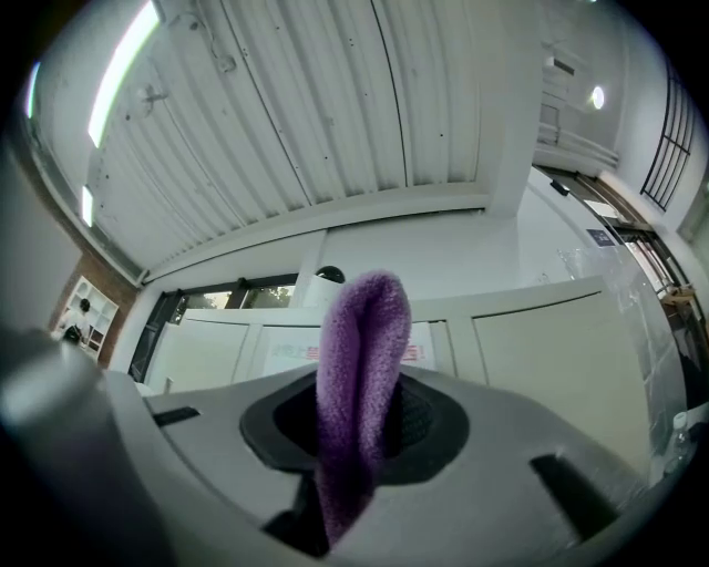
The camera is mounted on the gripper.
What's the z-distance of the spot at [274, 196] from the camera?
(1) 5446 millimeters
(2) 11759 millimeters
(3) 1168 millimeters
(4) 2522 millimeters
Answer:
(3)
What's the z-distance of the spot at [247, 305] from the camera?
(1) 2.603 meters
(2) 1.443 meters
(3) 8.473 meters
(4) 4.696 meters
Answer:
(2)
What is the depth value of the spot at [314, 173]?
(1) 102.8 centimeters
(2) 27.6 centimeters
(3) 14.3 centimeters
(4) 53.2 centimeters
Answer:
(1)
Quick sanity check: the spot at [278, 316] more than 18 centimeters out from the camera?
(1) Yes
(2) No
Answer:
(1)
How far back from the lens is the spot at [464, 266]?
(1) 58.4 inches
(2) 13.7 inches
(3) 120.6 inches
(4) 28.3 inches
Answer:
(4)
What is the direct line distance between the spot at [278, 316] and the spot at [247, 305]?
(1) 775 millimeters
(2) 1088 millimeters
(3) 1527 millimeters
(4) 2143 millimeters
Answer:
(3)
